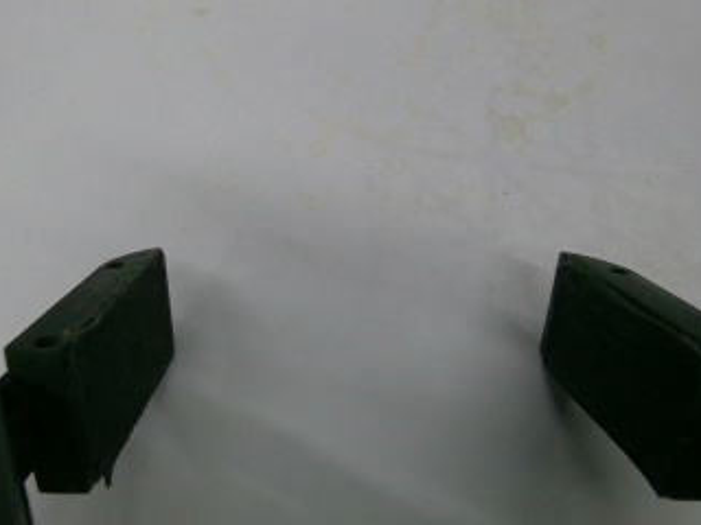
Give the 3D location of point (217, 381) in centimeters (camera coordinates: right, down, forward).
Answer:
(-2.8, 2.5, 9.8)

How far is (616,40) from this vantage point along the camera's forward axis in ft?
0.510

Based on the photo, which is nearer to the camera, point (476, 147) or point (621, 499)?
point (621, 499)

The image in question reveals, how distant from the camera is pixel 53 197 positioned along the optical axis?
4.50 inches

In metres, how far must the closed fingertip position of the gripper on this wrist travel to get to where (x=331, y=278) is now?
0.006

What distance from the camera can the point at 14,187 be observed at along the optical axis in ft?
0.376

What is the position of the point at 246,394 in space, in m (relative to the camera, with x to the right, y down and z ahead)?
(-0.022, 0.028, 0.098)

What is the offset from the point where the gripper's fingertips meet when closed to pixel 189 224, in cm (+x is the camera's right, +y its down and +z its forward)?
(-4.0, -1.6, 0.1)

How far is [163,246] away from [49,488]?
0.062 metres

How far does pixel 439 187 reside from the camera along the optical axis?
125mm

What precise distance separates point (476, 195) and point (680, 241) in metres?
0.051

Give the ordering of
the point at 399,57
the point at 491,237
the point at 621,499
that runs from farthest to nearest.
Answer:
the point at 399,57
the point at 491,237
the point at 621,499

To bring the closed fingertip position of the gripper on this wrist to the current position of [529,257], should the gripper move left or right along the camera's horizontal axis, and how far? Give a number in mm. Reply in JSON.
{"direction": "right", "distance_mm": 42}

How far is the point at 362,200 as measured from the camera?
121 millimetres

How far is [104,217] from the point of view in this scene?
0.371ft

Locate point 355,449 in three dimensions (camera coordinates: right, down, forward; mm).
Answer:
(1, 37, 95)

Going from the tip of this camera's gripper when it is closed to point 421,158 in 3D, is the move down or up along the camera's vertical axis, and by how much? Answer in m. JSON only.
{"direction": "up", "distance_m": 0.034}

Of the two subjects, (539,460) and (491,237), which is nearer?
(539,460)

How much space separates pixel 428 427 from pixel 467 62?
108 millimetres

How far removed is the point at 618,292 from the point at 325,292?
0.058 metres

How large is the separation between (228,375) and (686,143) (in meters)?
0.137

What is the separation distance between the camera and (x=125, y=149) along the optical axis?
4.82 inches

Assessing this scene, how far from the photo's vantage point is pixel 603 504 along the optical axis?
3.74 inches

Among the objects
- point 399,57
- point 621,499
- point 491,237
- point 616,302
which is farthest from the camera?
point 399,57

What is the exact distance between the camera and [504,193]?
12.6 cm

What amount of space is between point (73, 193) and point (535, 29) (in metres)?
0.146

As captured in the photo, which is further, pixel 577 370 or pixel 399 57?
pixel 399 57
